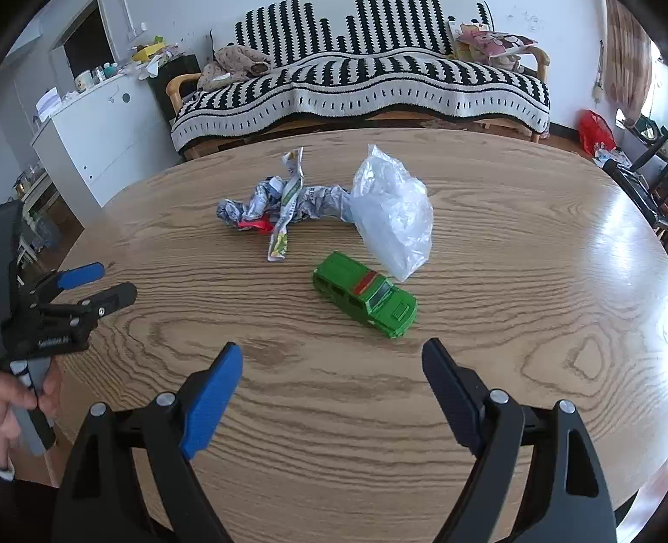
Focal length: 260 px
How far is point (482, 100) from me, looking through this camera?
~71.0 cm

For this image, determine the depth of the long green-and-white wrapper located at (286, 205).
~23.6 cm

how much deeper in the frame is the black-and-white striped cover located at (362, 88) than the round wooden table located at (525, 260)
~57.7 cm

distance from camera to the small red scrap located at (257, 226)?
~24.5 cm

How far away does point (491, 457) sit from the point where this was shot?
~4.5 cm

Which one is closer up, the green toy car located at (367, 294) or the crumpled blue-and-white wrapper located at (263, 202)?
the green toy car

